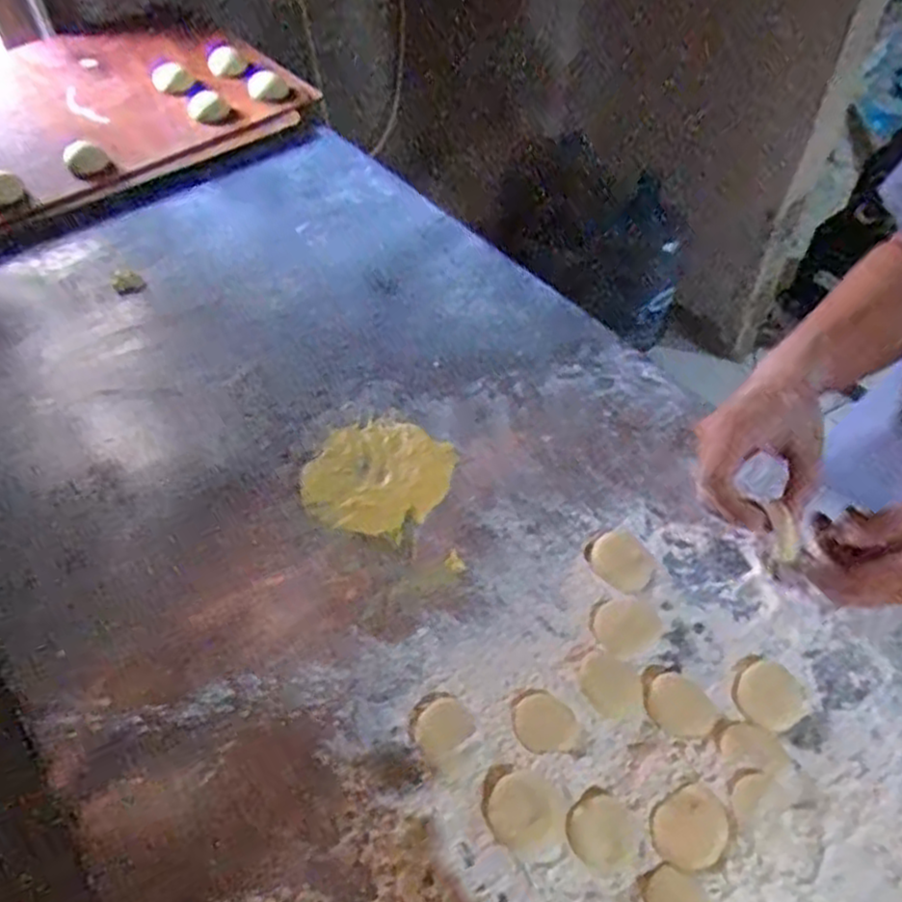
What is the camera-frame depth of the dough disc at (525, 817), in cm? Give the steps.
Opposite edges: (526, 770), (526, 855)
Actual span across the view ≈ 5.5 cm
Span in pixels = 855 − 770 = 85 px
Focal length ≈ 750 px
Depth = focal length × actual span / span in pixels = 750 × 5.5 / 85 = 48.5 cm
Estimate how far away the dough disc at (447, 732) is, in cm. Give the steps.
Opposite edges: (418, 747), (464, 706)
Actual span across the view ≈ 4.3 cm
Span in pixels = √((464 − 418)² + (747 − 706)²) = 62 px
Depth = focal length × actual span / span in pixels = 750 × 4.3 / 62 = 52.0 cm
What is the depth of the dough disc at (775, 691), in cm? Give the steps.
Opposite edges: (742, 669), (796, 723)
Actual span across the view ≈ 5.5 cm
Span in pixels = √((796 − 742)² + (723 − 669)²) = 76 px
Depth = focal length × actual span / span in pixels = 750 × 5.5 / 76 = 54.3 cm
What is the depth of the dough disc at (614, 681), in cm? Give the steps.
Opposite edges: (607, 653), (607, 718)
Actual span across the view ≈ 4.7 cm
Span in pixels = 718 − 653 = 65 px
Depth = focal length × actual span / span in pixels = 750 × 4.7 / 65 = 54.2 cm
